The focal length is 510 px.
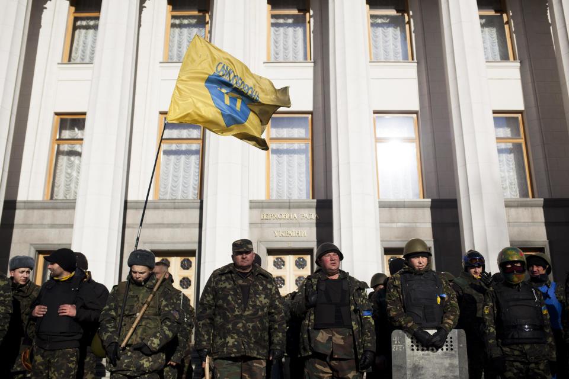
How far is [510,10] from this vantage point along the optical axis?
1681 cm

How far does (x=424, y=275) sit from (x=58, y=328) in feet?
14.2

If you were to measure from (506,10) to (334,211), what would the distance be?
31.4 ft

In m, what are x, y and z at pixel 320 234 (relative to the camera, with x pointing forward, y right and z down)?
(14.64, 1.04, 1.29)

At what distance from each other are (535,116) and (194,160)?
10540 mm

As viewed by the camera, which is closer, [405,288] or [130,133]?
[405,288]

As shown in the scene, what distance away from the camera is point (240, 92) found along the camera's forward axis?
967 cm

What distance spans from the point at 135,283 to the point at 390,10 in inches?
564

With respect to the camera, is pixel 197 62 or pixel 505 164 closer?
pixel 197 62

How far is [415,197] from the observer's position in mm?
15500

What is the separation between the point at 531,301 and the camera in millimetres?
5938

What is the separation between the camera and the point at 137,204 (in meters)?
14.8

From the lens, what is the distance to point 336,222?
43.8ft

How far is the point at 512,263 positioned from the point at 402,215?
887 cm

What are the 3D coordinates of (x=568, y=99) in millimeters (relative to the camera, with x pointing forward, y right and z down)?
(14398, 7957, -2536)

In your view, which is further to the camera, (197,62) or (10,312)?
(197,62)

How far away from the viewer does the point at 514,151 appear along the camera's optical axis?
1581 centimetres

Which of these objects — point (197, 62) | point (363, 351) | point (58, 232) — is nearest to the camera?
point (363, 351)

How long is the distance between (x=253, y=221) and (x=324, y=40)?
633 centimetres

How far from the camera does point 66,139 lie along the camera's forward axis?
15.9 meters

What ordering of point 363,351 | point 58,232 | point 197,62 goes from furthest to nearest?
1. point 58,232
2. point 197,62
3. point 363,351

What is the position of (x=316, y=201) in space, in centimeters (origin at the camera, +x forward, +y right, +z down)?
(1479, 91, 35)

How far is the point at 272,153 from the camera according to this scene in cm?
1583
